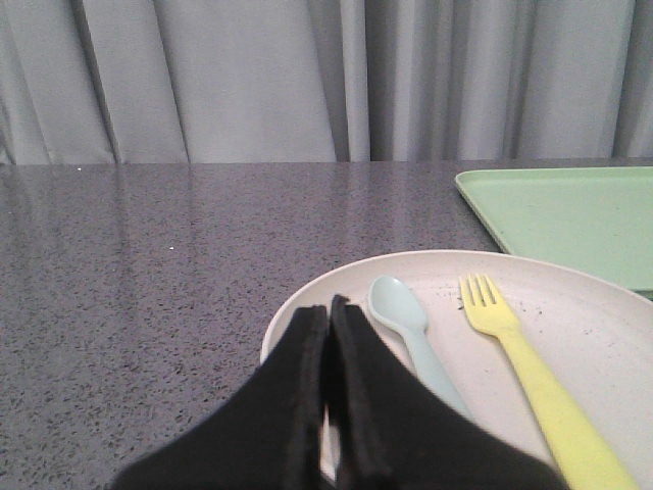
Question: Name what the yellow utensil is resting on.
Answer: a pale round plate

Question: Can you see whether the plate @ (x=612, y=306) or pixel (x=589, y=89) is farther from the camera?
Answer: pixel (x=589, y=89)

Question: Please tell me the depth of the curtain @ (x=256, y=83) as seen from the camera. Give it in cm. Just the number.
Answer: 61.9

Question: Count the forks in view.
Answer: There is one fork.

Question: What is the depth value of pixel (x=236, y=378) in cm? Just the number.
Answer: 25.1

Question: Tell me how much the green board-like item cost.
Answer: I can't tell its cost from a photo.

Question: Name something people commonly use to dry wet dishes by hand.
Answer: a tea towel

